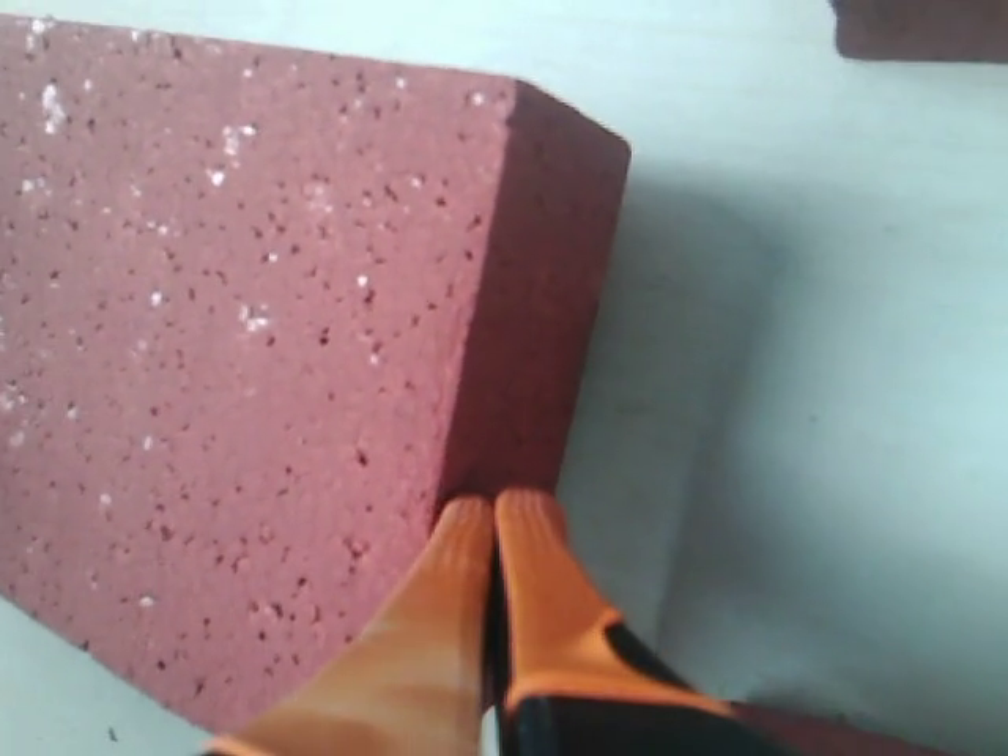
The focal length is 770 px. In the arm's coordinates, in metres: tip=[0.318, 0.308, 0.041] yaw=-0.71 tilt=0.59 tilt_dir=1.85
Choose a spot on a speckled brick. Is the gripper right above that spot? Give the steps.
Speckled brick: pixel (303, 276)
Spot straight below the gripper: (614, 487)
Offset right in the image ≈ -0.032 m
Offset up in the image ≈ 0.042 m
Image right, in the arm's axes = (cos(yaw), sin(yaw)) = (cos(-0.71), sin(-0.71)) = (0.758, -0.652)
Image up, in the arm's axes = (-sin(yaw), cos(yaw)) = (0.652, 0.758)
Move = offset right · image right + offset up · image up = -0.032 · (0.758, -0.652) + 0.042 · (0.652, 0.758) = (0.003, 0.053) m
Target = tip + move = (0.318, 0.308) + (0.003, 0.053) = (0.321, 0.361) m
Distance to move = √(0.003² + 0.053²) = 0.053 m
Lined up (within 0.02 m)? 0.053 ≥ 0.02, so no
